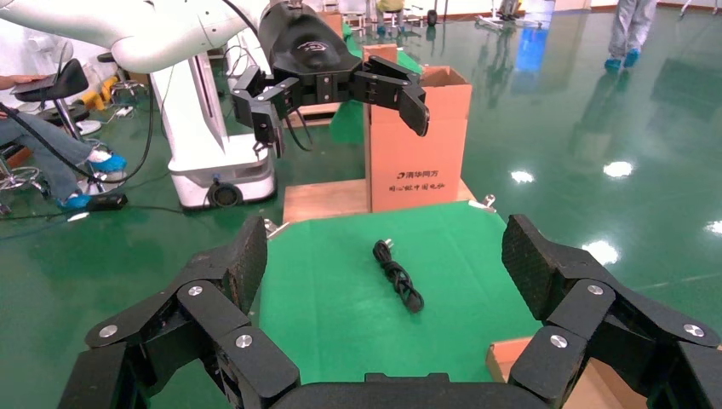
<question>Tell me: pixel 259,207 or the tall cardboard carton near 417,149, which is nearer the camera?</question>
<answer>The tall cardboard carton near 417,149</answer>
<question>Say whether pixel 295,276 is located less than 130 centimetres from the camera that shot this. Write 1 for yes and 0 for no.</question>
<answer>1</answer>
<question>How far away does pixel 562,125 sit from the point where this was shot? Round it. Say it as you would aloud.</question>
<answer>Two hundred forty-six centimetres</answer>
